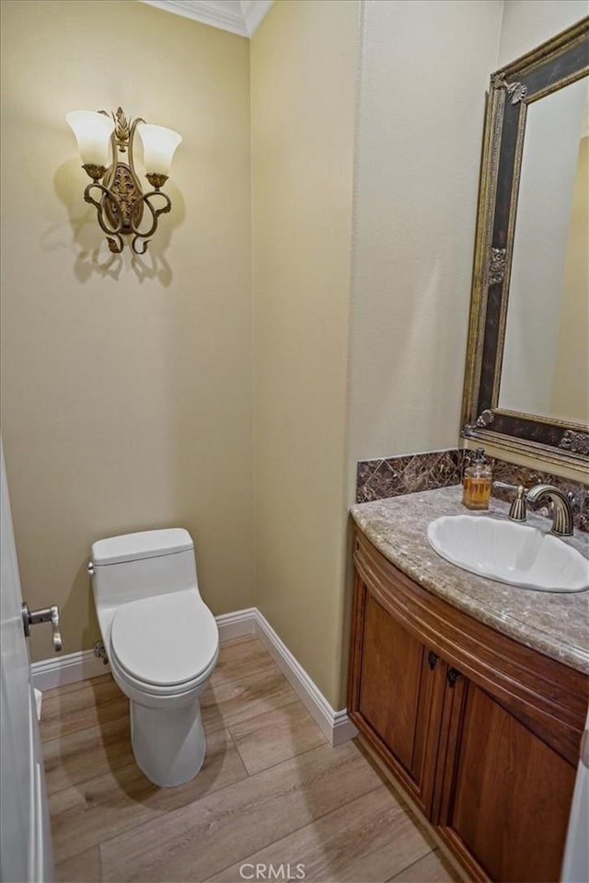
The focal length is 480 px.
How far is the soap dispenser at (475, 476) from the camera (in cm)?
156.8
